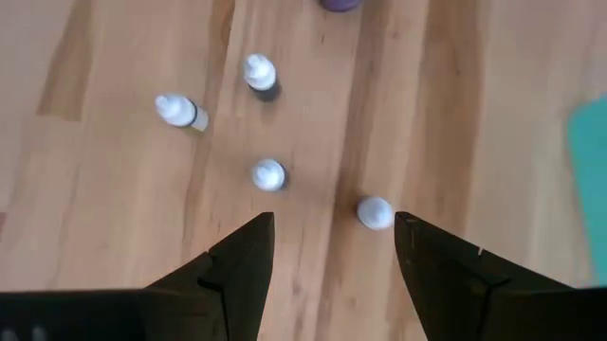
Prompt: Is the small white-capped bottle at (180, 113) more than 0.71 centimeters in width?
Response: Yes

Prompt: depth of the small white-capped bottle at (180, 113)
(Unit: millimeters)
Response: Depth: 172 millimeters.

